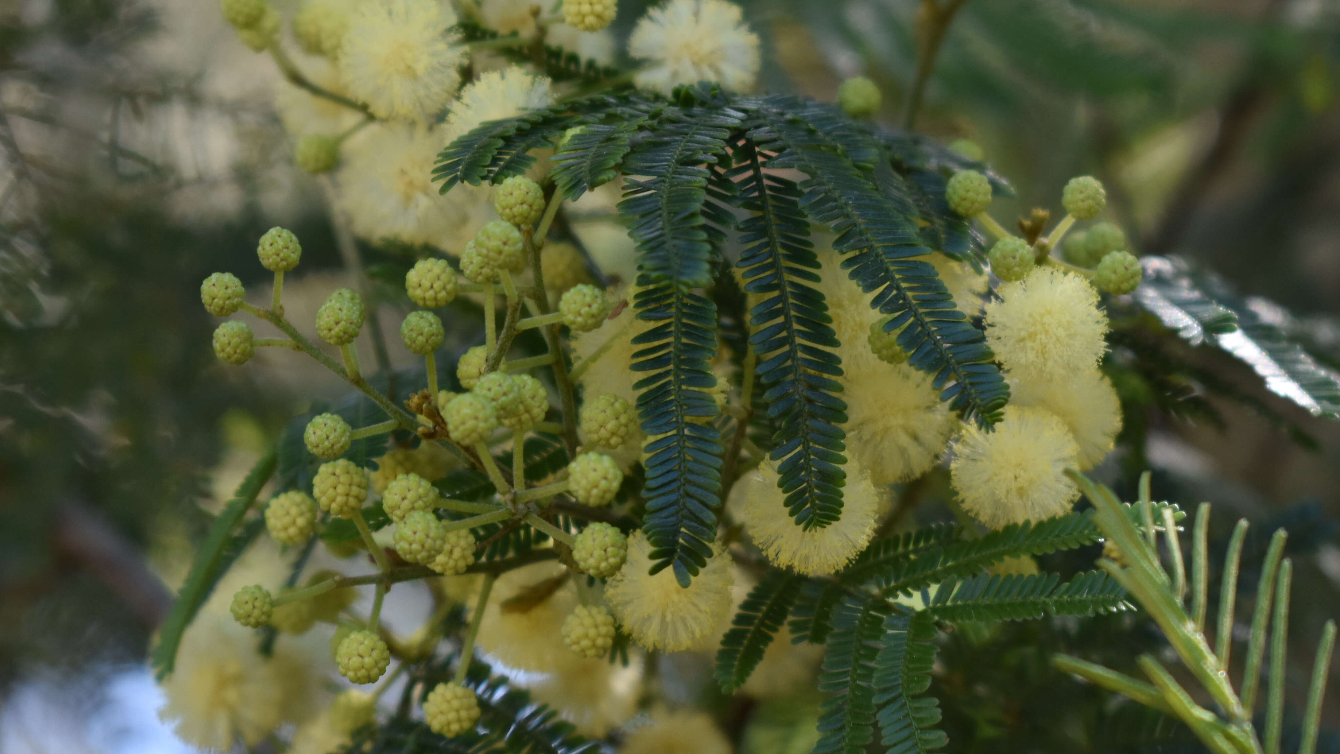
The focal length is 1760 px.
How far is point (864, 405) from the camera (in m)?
0.161
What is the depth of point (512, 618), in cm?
17.5
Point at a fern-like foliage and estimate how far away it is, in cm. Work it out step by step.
Pixel: (758, 231)
Edges: (604, 93), (985, 421)
Size in pixels = sqrt((985 - 604)**2 + (421 - 93)**2) = 503 px
Actual size ~ 4.4 cm
Depth = focal length * actual size / size in pixels = 1760 * 4.4 / 503 = 15.4 cm
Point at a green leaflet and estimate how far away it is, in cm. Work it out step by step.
Pixel: (790, 346)
Edges: (754, 148), (823, 523)
Size in pixels = sqrt((823 - 754)**2 + (523 - 148)**2) = 381 px
Actual size ~ 3.3 cm
Depth = focal length * actual size / size in pixels = 1760 * 3.3 / 381 = 15.2 cm
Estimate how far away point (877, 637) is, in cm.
16.2
